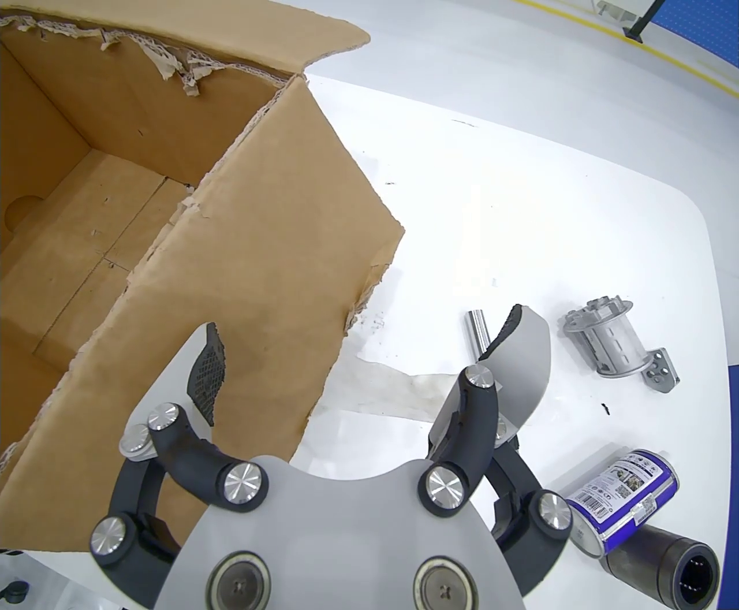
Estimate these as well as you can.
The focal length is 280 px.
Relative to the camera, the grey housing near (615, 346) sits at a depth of 23.1 centimetres.
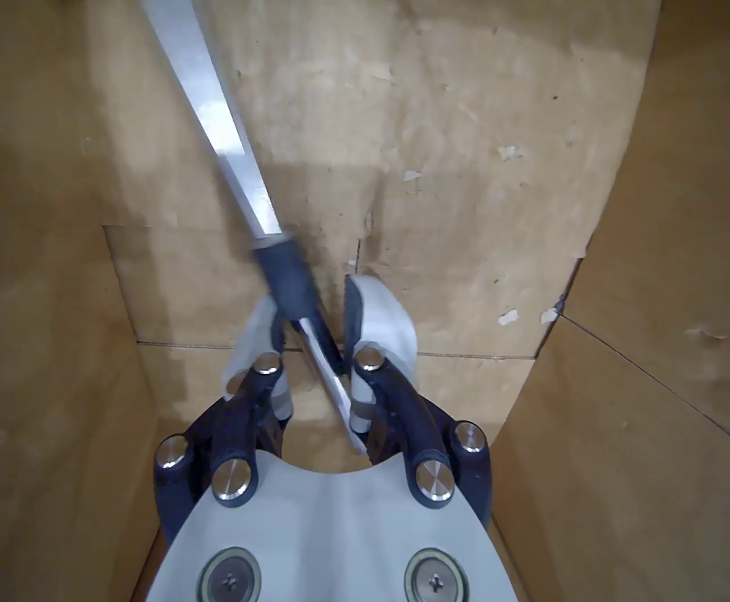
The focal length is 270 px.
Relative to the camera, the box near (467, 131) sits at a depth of 10.2 centimetres.
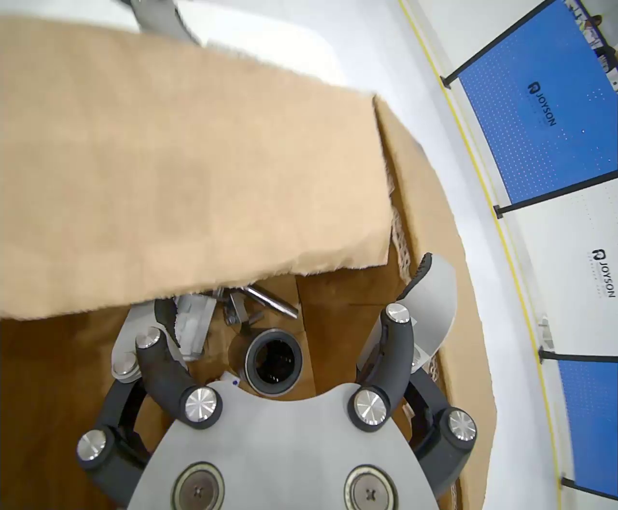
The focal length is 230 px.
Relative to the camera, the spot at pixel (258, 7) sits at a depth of 134.2 centimetres.
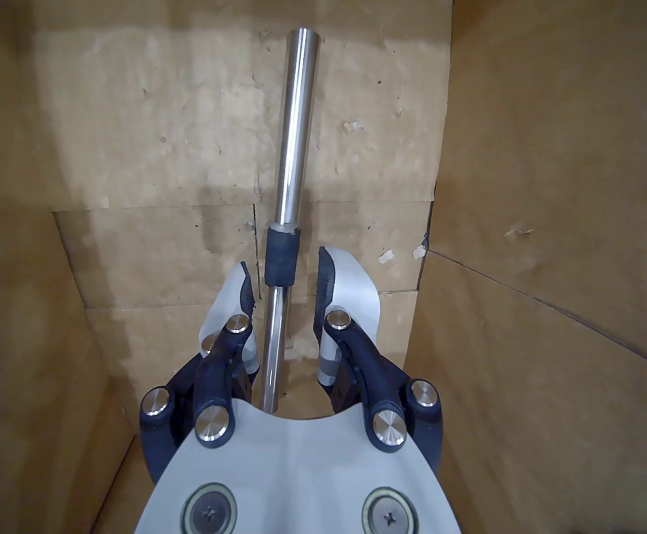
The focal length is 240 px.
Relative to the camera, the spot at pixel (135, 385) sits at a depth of 17.1 centimetres.
